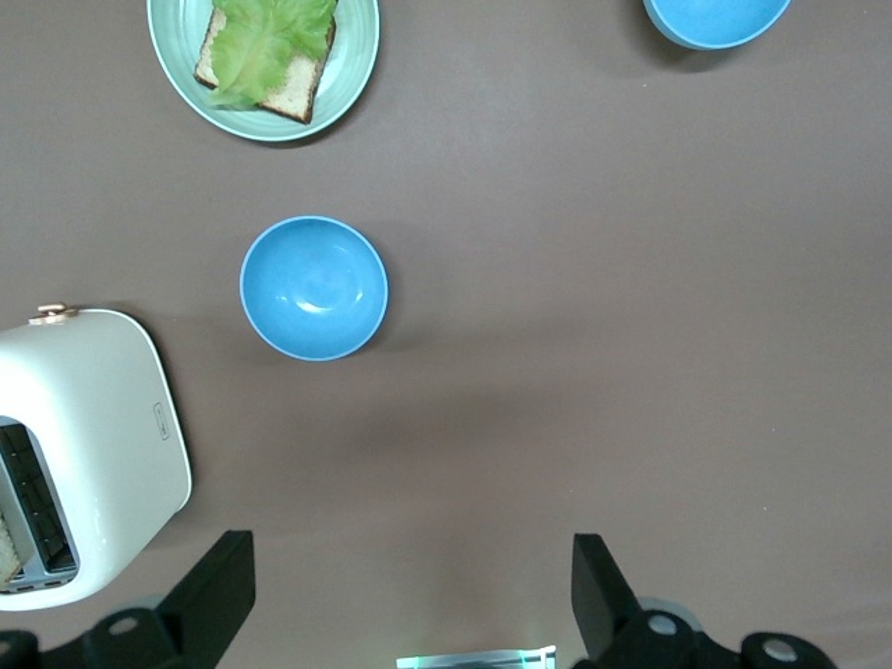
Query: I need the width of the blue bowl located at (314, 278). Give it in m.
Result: about 0.134 m
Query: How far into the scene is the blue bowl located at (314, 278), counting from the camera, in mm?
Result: about 538 mm
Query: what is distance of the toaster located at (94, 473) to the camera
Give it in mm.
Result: about 422 mm
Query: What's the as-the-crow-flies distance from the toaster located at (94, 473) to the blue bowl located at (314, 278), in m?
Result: about 0.250 m
